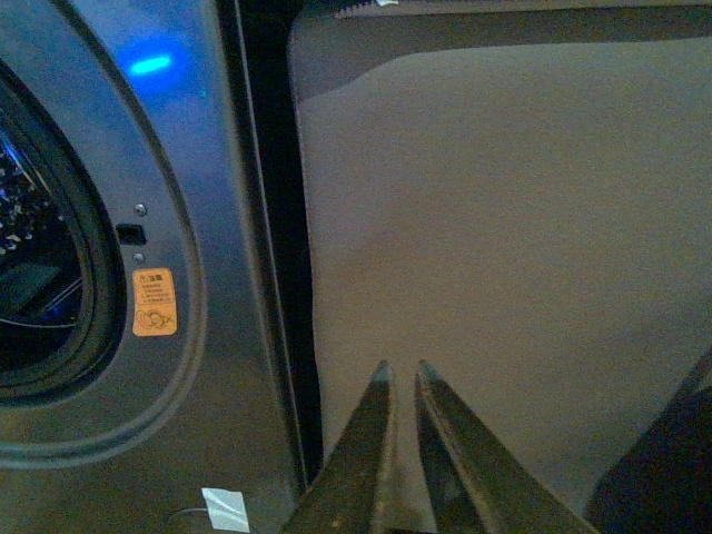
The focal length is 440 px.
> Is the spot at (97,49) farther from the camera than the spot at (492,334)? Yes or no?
No.
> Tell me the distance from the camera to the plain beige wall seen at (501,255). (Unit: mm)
287
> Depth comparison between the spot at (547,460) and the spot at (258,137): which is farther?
spot at (547,460)
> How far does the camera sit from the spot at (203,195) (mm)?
276
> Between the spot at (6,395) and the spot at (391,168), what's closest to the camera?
spot at (391,168)
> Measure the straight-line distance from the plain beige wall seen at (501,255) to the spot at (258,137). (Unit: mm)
171
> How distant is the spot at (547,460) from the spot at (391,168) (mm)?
269
